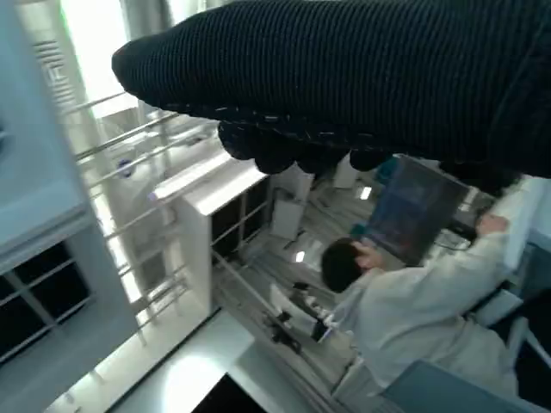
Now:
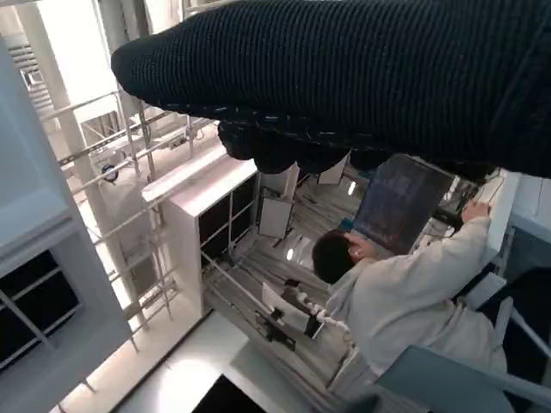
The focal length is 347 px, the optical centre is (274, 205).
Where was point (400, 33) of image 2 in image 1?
on the gripper
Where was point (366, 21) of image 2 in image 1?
on the gripper
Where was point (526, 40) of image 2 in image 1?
on the gripper
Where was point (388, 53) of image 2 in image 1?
on the gripper
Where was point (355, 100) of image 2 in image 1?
on the gripper
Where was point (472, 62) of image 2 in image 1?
on the gripper
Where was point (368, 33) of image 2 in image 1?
on the gripper
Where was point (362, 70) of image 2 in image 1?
on the gripper
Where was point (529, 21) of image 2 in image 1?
on the gripper
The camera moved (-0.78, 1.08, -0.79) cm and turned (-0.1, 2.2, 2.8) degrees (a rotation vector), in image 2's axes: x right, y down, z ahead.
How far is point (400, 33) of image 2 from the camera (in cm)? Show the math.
In image 1: it moves with the camera, so can't triangulate
Depth ≈ 5.5 cm
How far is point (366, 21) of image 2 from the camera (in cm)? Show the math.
In image 1: it moves with the camera, so can't triangulate
Depth ≈ 5.7 cm
